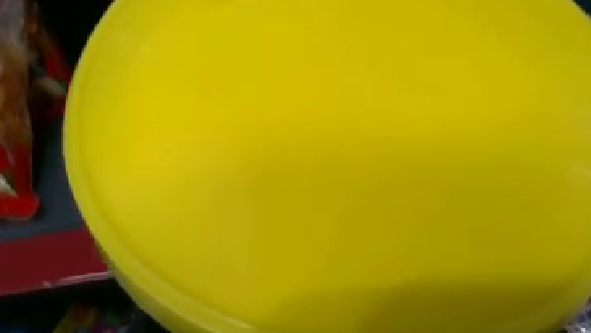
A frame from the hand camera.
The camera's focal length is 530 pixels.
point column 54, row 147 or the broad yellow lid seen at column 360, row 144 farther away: point column 54, row 147
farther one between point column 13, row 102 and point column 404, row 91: point column 13, row 102
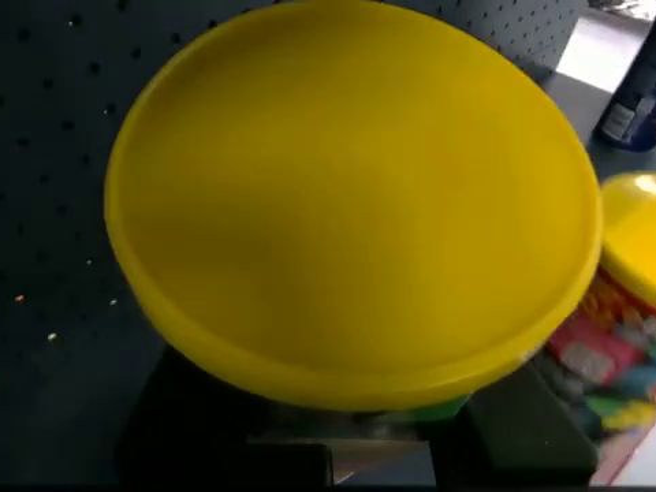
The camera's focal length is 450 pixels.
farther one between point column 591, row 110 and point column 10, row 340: point column 591, row 110
